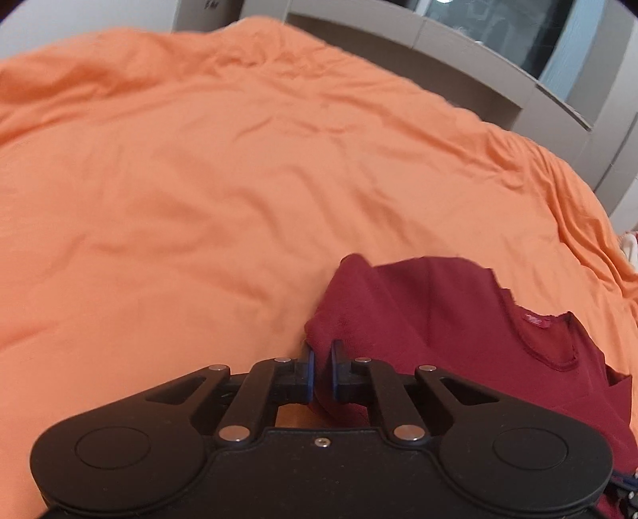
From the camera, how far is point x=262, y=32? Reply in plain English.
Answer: Point x=262, y=32 is at a depth of 695 mm.
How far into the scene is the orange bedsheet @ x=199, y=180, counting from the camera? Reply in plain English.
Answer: The range from the camera to the orange bedsheet @ x=199, y=180 is 265 mm.
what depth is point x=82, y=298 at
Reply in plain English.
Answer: Seen from the camera, point x=82, y=298 lies at a depth of 144 mm.
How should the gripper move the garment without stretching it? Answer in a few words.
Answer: Lift it gently, without tugging
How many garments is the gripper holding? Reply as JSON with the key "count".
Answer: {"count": 1}
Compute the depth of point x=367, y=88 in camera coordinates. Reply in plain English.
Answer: The distance from the camera to point x=367, y=88 comes out to 693 mm.
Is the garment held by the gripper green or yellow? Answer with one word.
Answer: Neither
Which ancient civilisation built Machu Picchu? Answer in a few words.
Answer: The Inca
